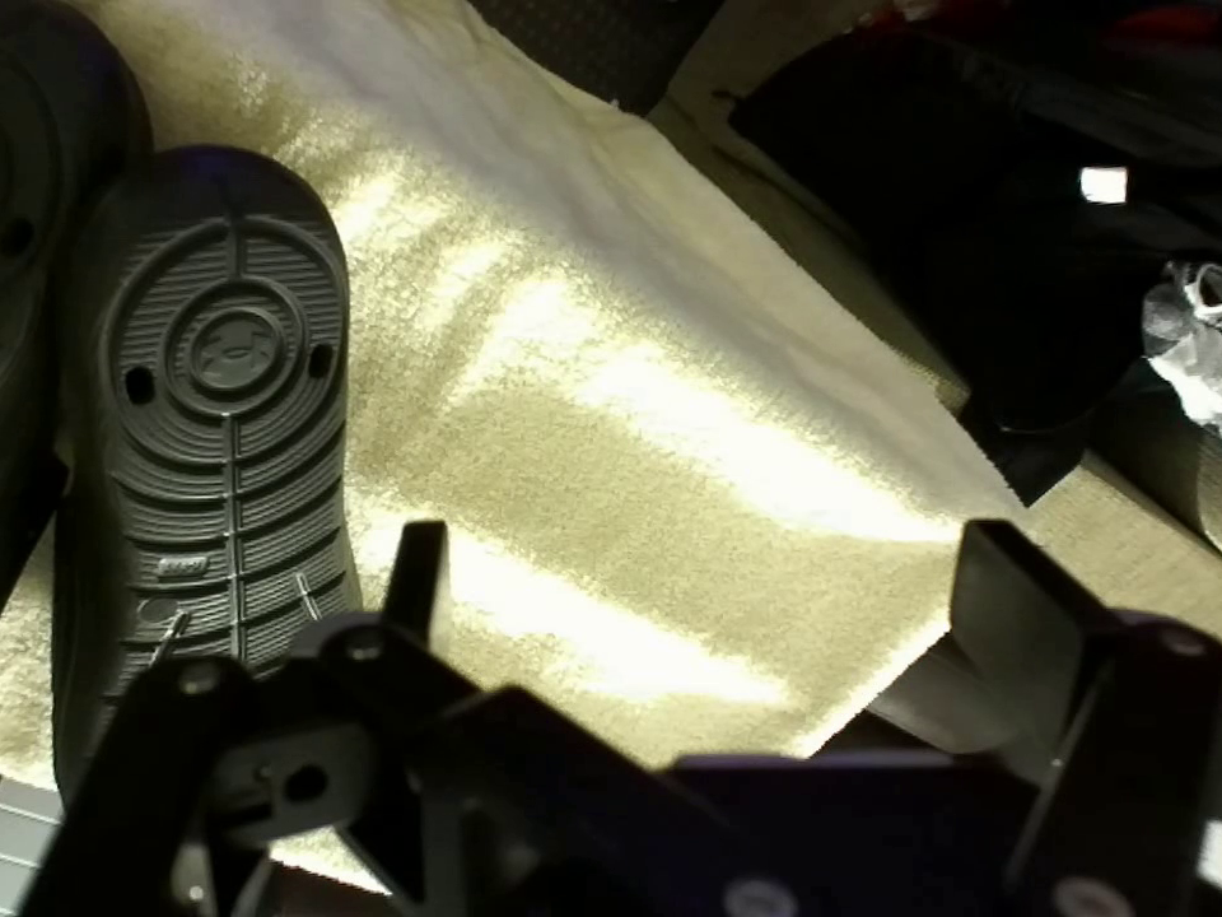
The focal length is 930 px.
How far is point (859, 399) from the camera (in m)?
0.430
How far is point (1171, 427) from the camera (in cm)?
98.3
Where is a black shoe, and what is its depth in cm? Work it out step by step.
Position in the image: (205, 564)
Edges: (74, 471), (343, 471)
Apparent size = 343 - 74 = 269 px
True size ≈ 8.2 cm
Distance from the camera = focal length × true size / apparent size = 930 × 8.2 / 269 = 28.3 cm
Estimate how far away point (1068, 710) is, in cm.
12.9
